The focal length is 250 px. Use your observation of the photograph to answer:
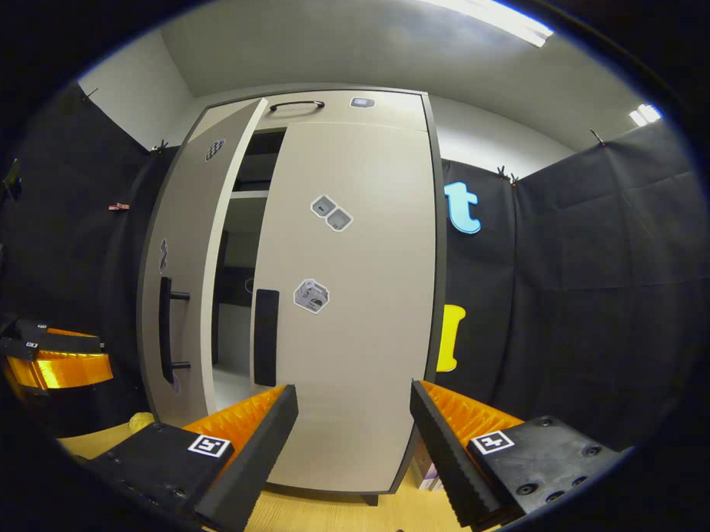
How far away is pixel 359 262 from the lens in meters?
0.306

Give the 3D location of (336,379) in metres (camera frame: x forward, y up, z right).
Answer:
(0.281, -0.164, -0.022)

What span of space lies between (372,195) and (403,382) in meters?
0.290

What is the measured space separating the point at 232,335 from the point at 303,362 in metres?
0.413

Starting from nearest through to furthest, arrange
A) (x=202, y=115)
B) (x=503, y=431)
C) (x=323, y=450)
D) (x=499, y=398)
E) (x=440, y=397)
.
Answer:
(x=503, y=431)
(x=440, y=397)
(x=323, y=450)
(x=202, y=115)
(x=499, y=398)

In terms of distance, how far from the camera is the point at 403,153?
0.344 meters

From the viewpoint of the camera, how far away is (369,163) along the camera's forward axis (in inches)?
13.09

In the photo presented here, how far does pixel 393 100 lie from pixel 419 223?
33.4 centimetres

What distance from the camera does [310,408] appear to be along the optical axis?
271 mm

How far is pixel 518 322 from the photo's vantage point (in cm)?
92.4

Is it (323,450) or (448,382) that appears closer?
(323,450)

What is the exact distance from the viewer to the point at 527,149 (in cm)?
144.7

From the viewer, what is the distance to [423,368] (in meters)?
0.292

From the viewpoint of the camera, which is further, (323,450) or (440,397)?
(323,450)

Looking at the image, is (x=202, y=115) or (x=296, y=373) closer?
(x=296, y=373)

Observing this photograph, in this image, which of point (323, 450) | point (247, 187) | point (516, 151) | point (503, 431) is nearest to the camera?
point (503, 431)

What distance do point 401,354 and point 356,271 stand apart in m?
0.135

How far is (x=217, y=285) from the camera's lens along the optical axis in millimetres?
592

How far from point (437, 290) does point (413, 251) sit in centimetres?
6.8

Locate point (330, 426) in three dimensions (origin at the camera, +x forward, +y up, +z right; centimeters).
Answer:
(26.9, -25.0, -3.2)

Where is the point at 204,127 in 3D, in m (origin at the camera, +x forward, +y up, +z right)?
(0.397, 0.368, -0.342)

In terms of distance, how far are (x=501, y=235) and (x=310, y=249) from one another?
1.073 metres

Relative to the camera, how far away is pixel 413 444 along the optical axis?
0.268 meters
